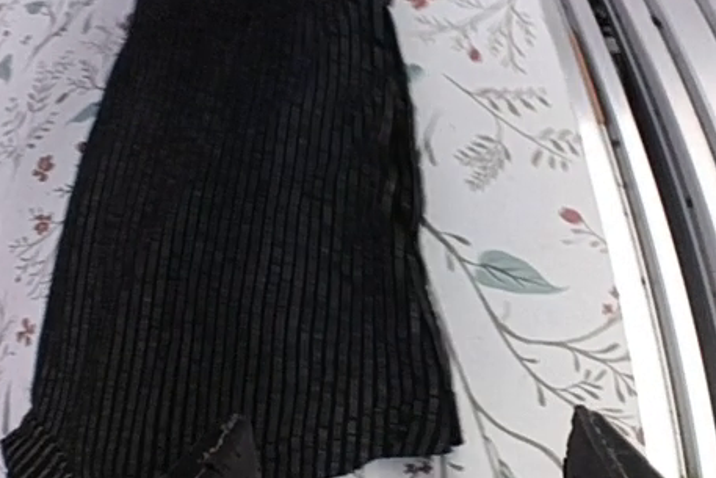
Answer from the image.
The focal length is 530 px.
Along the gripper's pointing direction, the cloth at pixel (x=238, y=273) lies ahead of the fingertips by 10 cm.
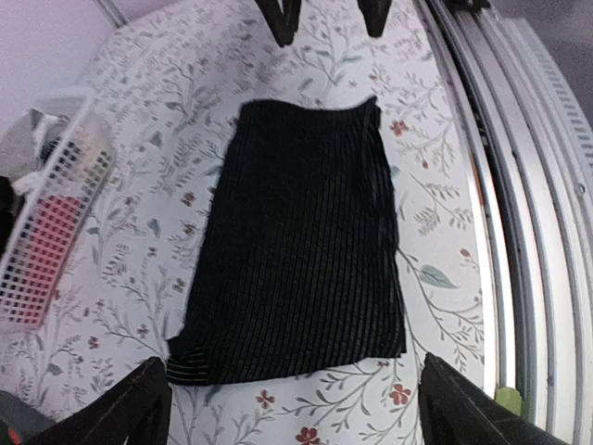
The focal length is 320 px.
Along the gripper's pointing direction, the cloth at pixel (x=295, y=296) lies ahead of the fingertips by 13 cm.
